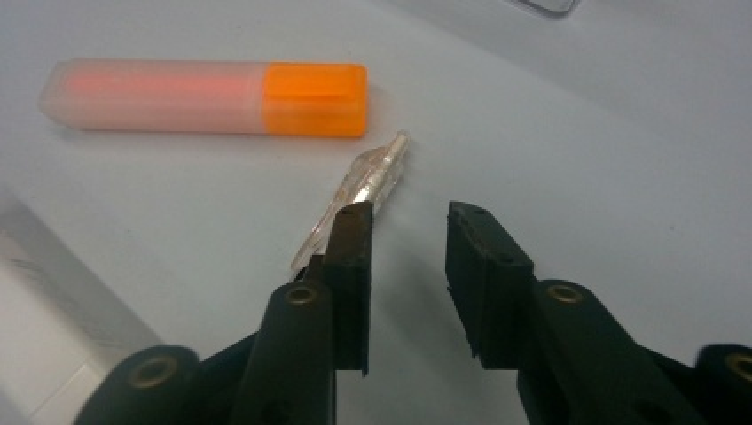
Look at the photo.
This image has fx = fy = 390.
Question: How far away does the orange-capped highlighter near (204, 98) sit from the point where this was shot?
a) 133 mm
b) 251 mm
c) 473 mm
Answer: a

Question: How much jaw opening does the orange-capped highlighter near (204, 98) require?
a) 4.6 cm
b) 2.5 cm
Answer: b

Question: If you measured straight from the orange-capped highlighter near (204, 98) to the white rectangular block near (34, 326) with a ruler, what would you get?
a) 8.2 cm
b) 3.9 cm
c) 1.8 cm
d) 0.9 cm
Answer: a

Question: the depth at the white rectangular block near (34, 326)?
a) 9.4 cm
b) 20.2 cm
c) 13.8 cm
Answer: a

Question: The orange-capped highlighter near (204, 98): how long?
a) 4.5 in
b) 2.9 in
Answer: a

